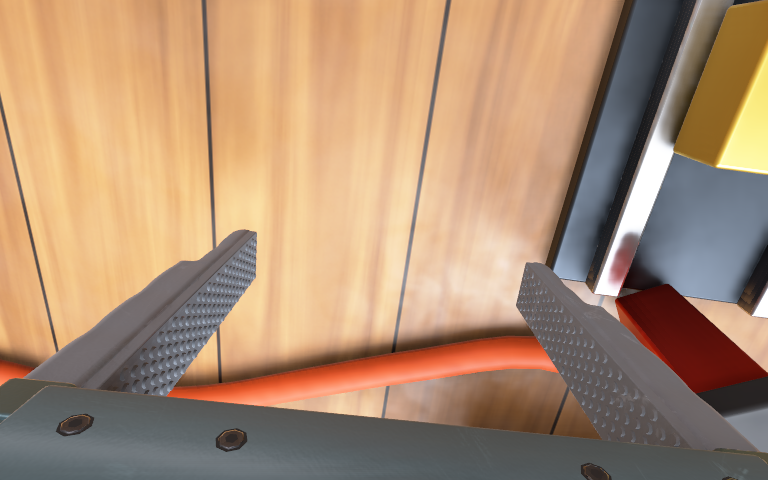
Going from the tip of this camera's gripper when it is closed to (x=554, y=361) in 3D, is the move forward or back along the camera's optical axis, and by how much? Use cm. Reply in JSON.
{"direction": "back", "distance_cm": 4.3}

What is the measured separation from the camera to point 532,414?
0.298 m

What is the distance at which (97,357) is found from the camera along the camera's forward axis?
0.098 metres

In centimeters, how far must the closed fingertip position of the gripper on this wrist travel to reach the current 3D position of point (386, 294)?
6.5

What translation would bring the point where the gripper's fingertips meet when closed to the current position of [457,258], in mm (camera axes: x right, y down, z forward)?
(41, -3, 48)

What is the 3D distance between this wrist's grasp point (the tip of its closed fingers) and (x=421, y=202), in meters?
0.054

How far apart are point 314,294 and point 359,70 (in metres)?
0.137

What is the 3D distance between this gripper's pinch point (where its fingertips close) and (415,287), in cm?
6.2

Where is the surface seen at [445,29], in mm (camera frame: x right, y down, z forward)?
(30, -103, 209)

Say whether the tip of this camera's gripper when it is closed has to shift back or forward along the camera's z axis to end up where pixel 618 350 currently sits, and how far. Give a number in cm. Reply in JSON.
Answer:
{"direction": "back", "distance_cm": 7.7}

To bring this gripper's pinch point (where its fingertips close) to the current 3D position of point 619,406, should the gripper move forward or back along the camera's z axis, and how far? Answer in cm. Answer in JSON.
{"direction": "back", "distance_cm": 8.7}

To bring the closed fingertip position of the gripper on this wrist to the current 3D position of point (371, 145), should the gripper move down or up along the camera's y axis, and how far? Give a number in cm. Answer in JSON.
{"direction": "up", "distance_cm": 6.6}

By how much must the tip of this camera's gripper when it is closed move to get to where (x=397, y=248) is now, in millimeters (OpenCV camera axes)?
(5, -9, 49)

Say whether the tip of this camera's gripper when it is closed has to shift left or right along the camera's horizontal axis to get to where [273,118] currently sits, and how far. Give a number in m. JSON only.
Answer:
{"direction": "left", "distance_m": 0.063}

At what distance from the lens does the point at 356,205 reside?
248 mm

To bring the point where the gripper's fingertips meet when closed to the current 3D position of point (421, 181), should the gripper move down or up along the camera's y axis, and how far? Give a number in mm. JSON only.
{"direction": "up", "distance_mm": 47}

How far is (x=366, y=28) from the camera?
21.1 centimetres

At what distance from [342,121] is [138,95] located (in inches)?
4.43

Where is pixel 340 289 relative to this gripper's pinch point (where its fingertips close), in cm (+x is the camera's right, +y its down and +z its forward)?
(-3.0, 1.7, 6.3)

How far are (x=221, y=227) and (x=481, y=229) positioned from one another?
0.156 m
